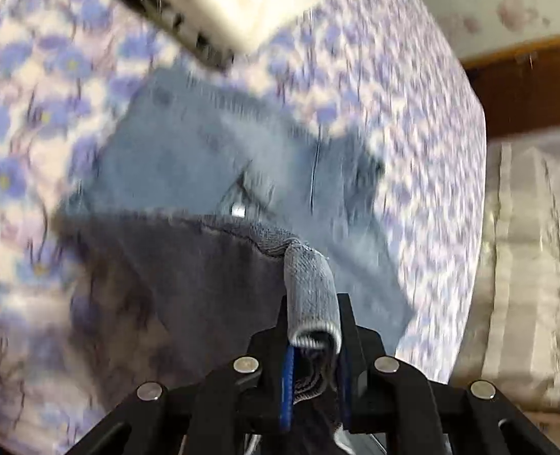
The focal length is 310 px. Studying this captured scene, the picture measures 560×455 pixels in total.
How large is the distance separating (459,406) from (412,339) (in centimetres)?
64.3

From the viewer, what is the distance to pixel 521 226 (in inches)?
50.51

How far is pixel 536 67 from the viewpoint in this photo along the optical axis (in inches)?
68.65

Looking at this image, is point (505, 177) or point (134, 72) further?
point (505, 177)

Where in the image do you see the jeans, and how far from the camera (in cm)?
(230, 156), 38.5 cm

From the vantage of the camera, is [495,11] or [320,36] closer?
[320,36]

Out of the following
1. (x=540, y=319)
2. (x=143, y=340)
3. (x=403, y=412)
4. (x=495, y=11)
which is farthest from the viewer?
(x=495, y=11)

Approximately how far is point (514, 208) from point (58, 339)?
1.89 m

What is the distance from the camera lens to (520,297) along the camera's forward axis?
1086mm

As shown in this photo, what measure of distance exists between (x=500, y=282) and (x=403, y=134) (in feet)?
3.29

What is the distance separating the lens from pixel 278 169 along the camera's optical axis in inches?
16.94

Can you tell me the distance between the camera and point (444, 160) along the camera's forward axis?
32.81 inches

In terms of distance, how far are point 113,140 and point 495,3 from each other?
217.1 centimetres

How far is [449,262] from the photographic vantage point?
0.77 m

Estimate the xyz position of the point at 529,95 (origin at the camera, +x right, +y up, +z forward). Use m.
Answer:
(2.220, 1.216, 1.979)

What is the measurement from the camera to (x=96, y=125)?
288mm

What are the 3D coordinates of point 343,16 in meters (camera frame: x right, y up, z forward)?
(0.138, 0.502, 0.611)

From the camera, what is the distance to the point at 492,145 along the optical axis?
70.51 inches
